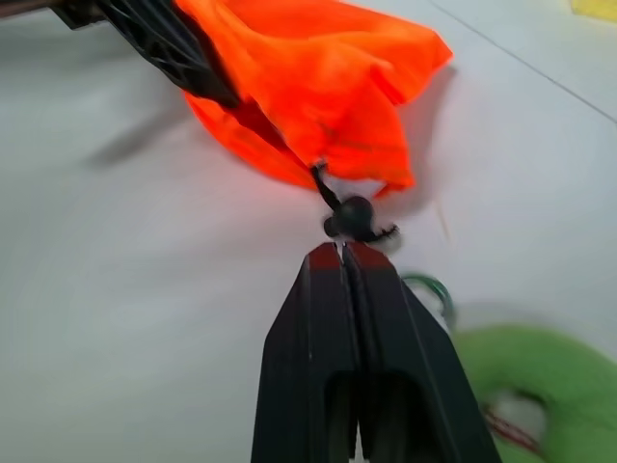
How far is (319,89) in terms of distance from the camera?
0.141 metres

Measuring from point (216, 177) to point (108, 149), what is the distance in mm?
55

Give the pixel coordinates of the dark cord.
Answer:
[328,192]

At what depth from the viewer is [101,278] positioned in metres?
0.138

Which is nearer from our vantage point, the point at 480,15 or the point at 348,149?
the point at 348,149

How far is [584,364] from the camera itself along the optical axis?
0.422 feet

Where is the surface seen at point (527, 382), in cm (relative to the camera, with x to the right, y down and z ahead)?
(7.5, 5.1, 12.6)

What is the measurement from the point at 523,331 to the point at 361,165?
0.085 m

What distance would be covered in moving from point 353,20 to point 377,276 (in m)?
0.176

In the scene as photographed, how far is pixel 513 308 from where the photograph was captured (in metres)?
0.142

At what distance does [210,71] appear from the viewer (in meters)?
0.143

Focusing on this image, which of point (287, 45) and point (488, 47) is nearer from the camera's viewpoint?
point (287, 45)

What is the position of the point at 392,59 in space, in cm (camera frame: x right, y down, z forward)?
(4.2, -8.0, 17.8)

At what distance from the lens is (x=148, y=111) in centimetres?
19.4

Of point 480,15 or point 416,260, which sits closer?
point 416,260

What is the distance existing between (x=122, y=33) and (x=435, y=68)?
15.8cm

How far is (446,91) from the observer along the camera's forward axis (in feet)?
0.735

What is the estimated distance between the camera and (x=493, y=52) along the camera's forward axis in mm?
256
